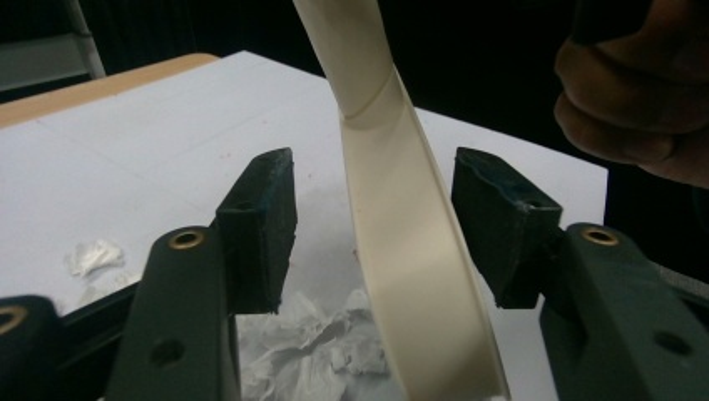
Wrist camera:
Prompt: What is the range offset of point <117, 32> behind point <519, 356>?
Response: 126.7 cm

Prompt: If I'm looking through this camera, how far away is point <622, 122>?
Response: 11.7 cm

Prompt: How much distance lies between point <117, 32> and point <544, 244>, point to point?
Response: 185.7 cm

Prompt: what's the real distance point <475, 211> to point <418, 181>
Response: 2.0 cm

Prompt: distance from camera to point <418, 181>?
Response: 8.9 cm

